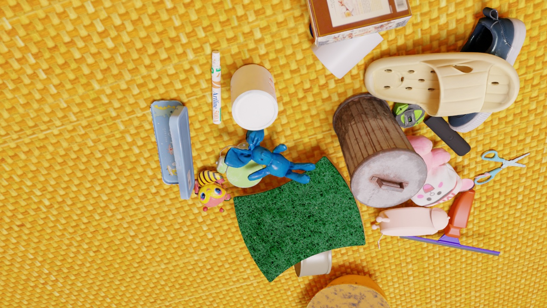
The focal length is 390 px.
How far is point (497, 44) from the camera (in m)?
0.690
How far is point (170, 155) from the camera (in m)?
0.755
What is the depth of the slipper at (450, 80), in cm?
69.2
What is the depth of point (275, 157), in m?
0.748
